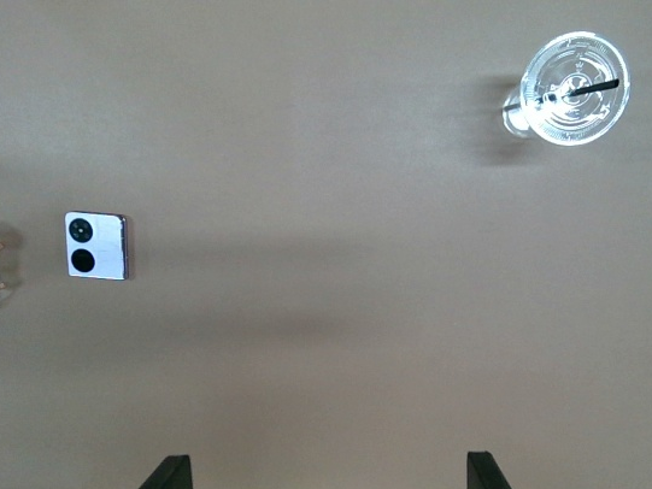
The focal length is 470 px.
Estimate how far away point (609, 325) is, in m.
0.616
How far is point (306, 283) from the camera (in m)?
0.620
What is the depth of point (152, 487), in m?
0.126
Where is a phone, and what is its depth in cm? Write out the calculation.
Pixel: (97, 235)
Edges: (97, 213), (97, 277)
Apparent span = 277 − 213 = 64 px
Actual span ≈ 8.4 cm
Depth = focal length × actual span ÷ apparent span = 470 × 8.4 ÷ 64 = 61.7 cm
